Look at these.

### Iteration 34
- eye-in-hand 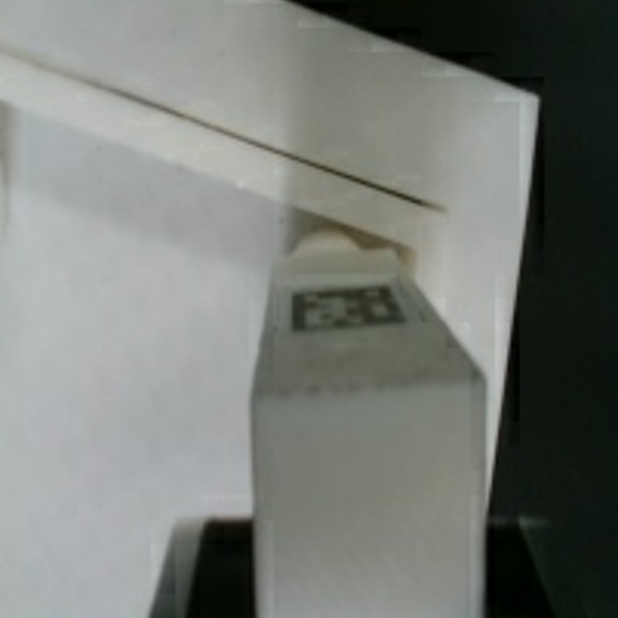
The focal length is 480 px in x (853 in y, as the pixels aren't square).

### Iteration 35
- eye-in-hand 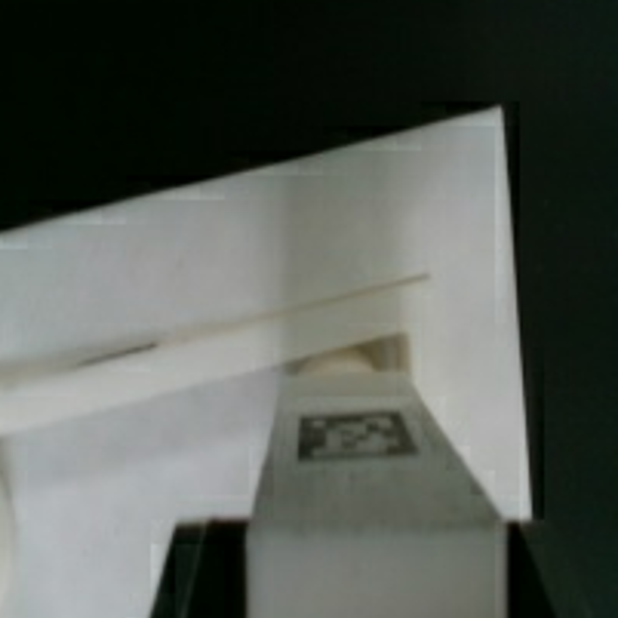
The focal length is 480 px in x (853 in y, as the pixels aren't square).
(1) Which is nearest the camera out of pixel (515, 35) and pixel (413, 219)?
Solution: Pixel (413, 219)
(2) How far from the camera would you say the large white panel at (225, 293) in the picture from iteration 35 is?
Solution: 119 mm
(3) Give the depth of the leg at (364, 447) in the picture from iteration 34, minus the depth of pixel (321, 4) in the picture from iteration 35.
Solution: -77 mm
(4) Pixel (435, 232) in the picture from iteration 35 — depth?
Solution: 116 mm
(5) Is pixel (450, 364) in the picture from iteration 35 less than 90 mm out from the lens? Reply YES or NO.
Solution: NO
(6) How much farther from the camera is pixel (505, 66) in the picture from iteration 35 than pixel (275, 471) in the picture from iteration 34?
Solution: 75 mm
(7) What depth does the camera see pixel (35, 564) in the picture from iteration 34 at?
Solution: 159 mm
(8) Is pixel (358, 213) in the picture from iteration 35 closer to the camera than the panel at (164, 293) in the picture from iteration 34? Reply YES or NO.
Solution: YES
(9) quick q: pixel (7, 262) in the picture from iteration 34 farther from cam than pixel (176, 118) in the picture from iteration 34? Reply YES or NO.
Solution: YES
